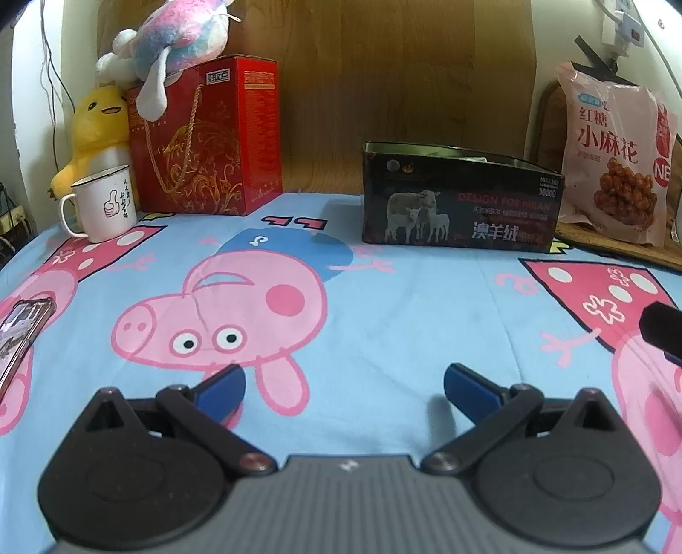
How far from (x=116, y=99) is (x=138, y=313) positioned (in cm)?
35.3

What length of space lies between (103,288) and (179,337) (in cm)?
12.6

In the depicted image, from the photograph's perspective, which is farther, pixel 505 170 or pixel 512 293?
pixel 505 170

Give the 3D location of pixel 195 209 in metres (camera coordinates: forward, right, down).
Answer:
(0.369, -0.199, -0.109)

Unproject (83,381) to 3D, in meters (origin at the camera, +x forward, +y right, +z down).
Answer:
(0.140, -0.166, 0.056)

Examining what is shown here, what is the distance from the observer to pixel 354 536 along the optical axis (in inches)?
1.56

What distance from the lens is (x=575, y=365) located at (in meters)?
0.155

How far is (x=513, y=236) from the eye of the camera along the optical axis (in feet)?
0.897

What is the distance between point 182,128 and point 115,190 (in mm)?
113

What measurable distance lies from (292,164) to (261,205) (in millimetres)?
107

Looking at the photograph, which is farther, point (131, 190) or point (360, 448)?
point (131, 190)

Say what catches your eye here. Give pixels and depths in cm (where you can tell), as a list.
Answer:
- white mug (104,204): 29.1 cm
- cartoon-pig cloth (383,307): 20.6 cm
- pink snack bag (617,162)
- red gift box (204,141): 31.4 cm
- phone (18,333)
- yellow duck plush (99,127): 28.8 cm

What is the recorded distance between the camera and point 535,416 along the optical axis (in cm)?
7.4

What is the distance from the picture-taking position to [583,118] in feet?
0.919

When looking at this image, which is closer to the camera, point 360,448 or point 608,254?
point 360,448

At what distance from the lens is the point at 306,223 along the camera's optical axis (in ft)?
1.063

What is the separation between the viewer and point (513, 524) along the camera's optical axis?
3.8 cm

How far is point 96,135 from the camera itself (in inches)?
11.46
